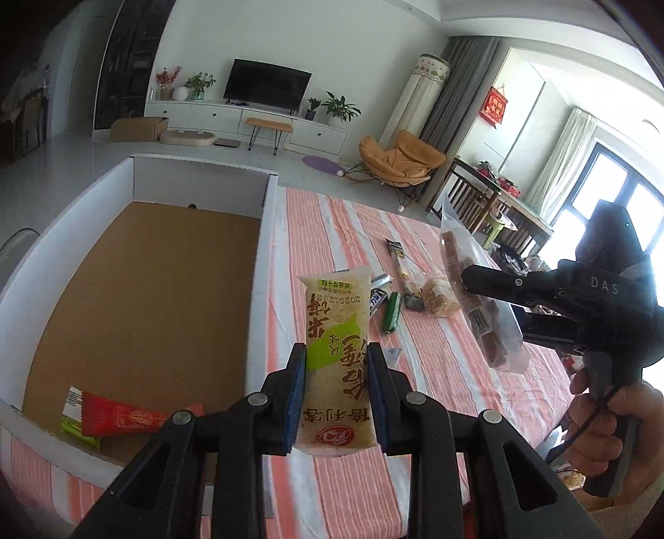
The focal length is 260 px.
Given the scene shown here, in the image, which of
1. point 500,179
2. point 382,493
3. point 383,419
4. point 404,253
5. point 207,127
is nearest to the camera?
point 383,419

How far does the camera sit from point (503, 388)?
0.381 metres

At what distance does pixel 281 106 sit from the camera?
225.4 centimetres

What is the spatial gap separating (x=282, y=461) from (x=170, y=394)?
5.42 inches

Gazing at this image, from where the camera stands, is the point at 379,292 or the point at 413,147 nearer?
the point at 379,292

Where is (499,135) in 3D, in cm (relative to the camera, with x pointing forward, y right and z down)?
(203.8, 181.9, -165.4)

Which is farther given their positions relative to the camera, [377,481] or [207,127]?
[207,127]

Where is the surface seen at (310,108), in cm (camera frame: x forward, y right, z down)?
(232.9, -27.0, -195.7)

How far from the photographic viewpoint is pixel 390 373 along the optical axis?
3.71 inches

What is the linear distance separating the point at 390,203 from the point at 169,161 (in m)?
2.177

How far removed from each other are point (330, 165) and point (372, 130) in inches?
30.15

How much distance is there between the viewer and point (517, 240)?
2699mm

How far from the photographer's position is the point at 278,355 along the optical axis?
0.973 feet

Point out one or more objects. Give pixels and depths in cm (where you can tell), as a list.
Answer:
- red wrapper (120,419)
- yellow-green snack pack (336,361): 10.6 cm
- white box (257,265): 24.6 cm

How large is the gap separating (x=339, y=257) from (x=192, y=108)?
273.2 cm

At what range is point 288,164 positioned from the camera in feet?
7.222

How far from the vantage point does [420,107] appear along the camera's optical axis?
2.194 metres

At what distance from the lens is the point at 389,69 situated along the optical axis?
2109 mm
